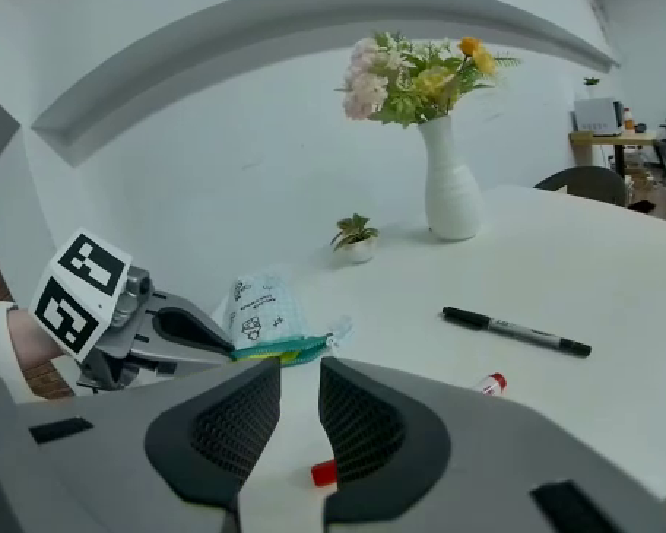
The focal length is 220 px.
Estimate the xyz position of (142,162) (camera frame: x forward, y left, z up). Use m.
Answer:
(0.483, 0.576, 0.314)

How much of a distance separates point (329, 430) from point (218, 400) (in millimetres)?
64

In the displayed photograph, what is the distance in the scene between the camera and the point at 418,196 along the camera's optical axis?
0.775 m

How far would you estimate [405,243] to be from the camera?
0.430 metres

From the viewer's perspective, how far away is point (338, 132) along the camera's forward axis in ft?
2.061

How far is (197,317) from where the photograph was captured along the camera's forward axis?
0.217 m

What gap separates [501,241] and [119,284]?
480 millimetres

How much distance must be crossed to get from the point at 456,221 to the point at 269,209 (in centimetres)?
51.3

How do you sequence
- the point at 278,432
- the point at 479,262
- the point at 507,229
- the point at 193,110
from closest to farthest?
the point at 278,432
the point at 479,262
the point at 507,229
the point at 193,110

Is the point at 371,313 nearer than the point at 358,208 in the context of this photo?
Yes

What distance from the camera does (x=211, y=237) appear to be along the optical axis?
0.621 meters

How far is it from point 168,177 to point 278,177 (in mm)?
343

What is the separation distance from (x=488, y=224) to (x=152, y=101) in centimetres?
93.4

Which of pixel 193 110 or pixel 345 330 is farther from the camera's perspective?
pixel 193 110

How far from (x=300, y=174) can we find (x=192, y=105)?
0.401 meters

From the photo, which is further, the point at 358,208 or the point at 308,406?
the point at 358,208

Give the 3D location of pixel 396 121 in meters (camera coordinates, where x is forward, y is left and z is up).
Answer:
(0.330, -0.114, 0.243)

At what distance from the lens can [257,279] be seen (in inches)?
13.33

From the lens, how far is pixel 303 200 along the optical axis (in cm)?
66.7

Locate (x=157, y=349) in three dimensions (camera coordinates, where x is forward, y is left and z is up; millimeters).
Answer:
(150, 148, -75)

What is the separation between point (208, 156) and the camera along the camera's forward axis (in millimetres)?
544

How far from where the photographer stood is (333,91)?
22.91 inches

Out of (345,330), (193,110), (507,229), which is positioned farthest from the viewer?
(193,110)
